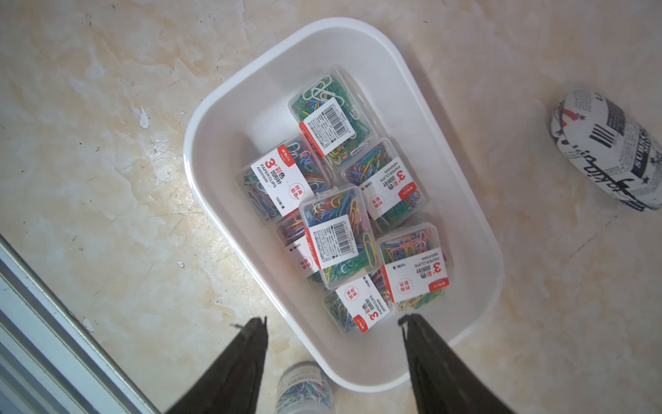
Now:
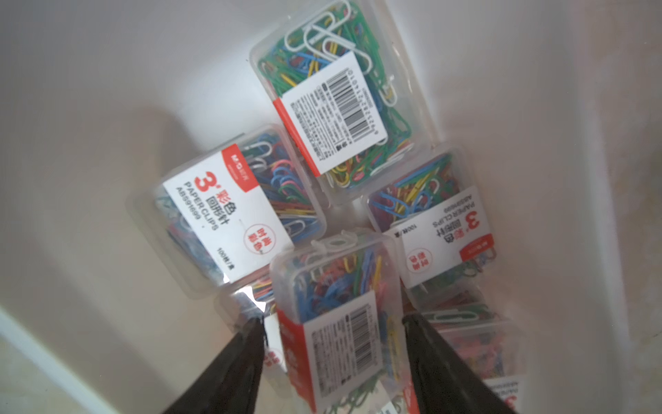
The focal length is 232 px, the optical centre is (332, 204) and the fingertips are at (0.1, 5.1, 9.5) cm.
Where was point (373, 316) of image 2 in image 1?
[348, 227]
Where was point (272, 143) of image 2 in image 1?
[299, 143]
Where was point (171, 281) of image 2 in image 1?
[253, 216]
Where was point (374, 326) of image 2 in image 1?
[350, 233]
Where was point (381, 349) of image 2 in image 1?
[356, 245]
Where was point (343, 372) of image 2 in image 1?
[333, 252]
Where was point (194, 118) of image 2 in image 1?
[257, 137]
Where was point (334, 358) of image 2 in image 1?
[327, 245]
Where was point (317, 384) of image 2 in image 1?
[319, 255]
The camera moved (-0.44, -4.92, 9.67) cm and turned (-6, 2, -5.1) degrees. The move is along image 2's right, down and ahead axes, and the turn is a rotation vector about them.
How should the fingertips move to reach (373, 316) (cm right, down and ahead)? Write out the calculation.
Match in image 1: (348, 227)
Lens distortion: small
With the camera's turn undone = (348, 227) rotated by (6, -2, 5.1) degrees = (339, 204)
Disparity in y = 204 - 316 = -112 px
Pixels from centre = 204 - 204 = 0 px
Depth = (focal length × move down - pixels from centre × move ahead) / disparity = (232 × (-4.92) - 0 × 9.67) / (-112) = (-1141.44 - 0) / (-112) = -1141.44 / (-112) = 10.2 cm
Right of the camera ≈ 1.8 cm
Down from the camera ≈ 4.6 cm
Offset = (right, down, depth) - fingertips = (1.8, 4.6, 10.2) - (0.1, 5.1, 9.5) = (1.7, -0.5, 0.7) cm
If I closed now, would that point be between the fingertips? maybe
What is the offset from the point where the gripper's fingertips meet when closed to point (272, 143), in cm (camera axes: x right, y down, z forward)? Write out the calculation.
Match in image 1: (299, 143)
Lens distortion: small, but non-square pixels can throw off triangulation
Estimated depth ≈ 9.8 cm
Right of the camera ≈ -2.6 cm
Down from the camera ≈ -2.4 cm
Offset = (right, down, depth) - fingertips = (-2.6, -2.4, 9.8) - (0.1, 5.1, 9.5) = (-2.7, -7.5, 0.3) cm
If I closed now, would that point be between the fingertips? no
